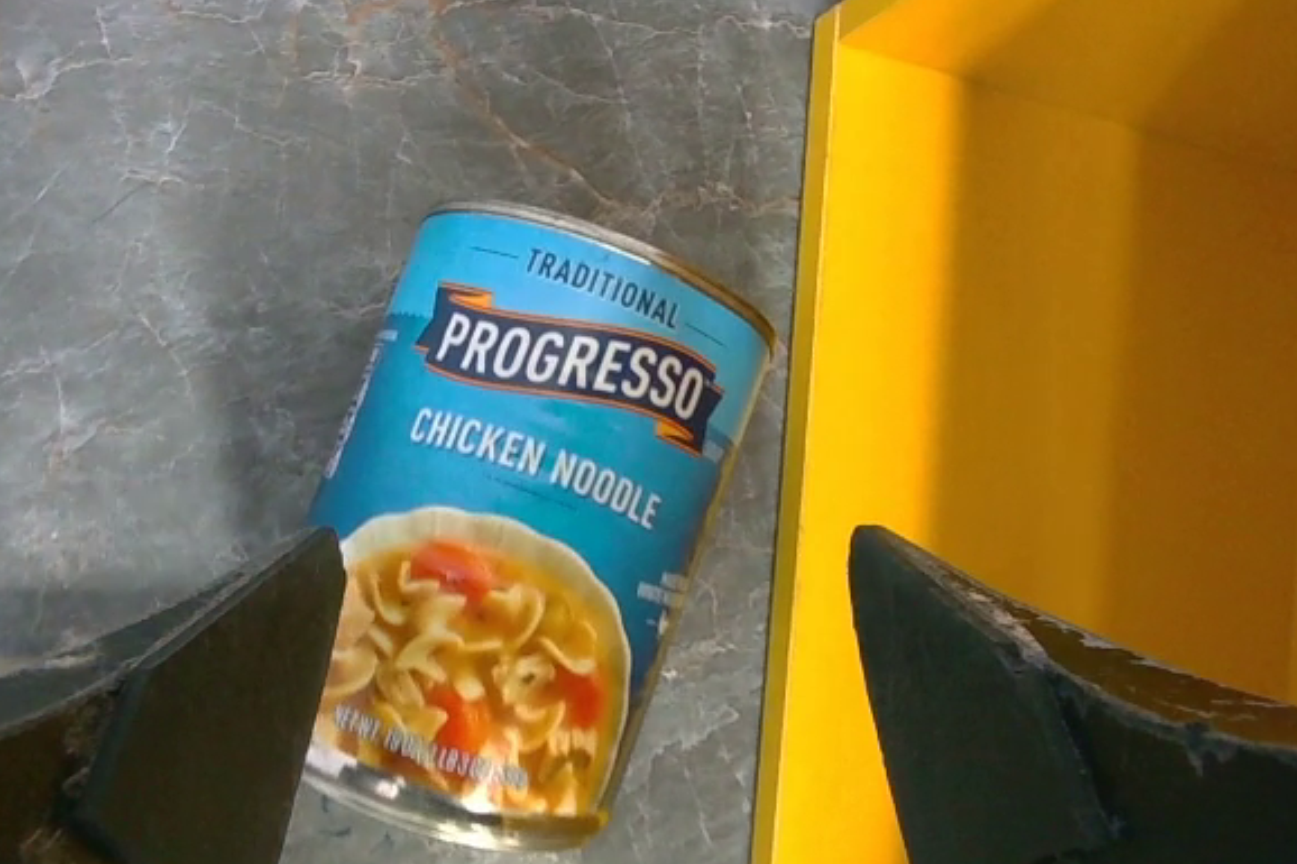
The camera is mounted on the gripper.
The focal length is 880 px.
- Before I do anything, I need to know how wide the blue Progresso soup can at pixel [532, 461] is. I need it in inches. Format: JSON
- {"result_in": 2.9}
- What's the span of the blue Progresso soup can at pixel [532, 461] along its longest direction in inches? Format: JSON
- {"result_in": 4.4}
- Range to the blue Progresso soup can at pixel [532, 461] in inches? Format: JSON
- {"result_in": 6.2}
